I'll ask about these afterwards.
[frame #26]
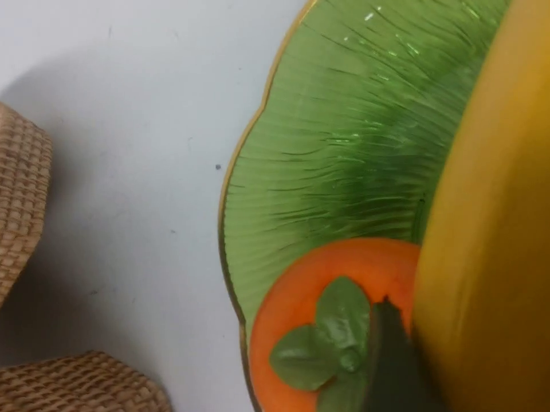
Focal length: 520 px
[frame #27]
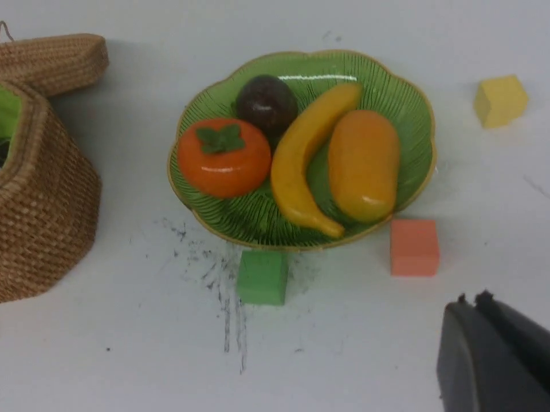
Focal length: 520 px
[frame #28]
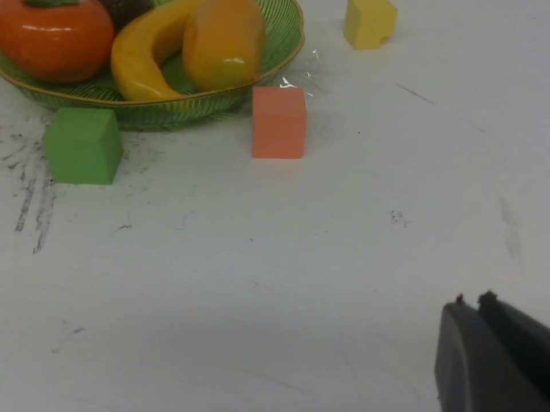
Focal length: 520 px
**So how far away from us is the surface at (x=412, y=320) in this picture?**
Its depth is about 10.3 inches.

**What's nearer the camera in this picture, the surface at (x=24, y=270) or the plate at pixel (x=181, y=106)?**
Should be the surface at (x=24, y=270).

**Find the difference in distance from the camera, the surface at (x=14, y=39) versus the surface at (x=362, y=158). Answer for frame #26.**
It's 6.7 inches farther away.

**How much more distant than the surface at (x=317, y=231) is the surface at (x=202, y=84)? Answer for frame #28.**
My estimate is 2.4 inches.

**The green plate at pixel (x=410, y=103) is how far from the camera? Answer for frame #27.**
I'd estimate 19.8 inches.

